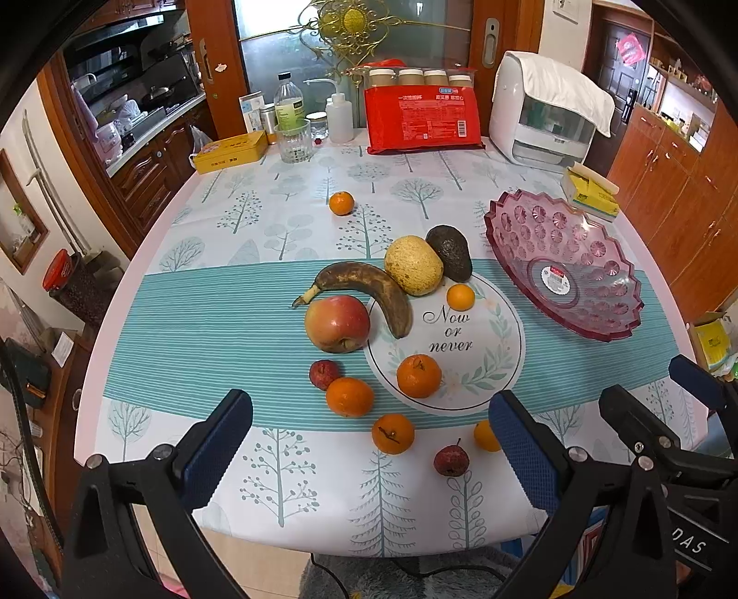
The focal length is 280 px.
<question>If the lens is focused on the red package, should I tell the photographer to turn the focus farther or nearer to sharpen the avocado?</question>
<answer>nearer</answer>
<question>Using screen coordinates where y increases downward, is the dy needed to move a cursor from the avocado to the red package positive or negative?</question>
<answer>negative</answer>
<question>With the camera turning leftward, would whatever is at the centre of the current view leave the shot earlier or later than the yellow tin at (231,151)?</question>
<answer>earlier</answer>
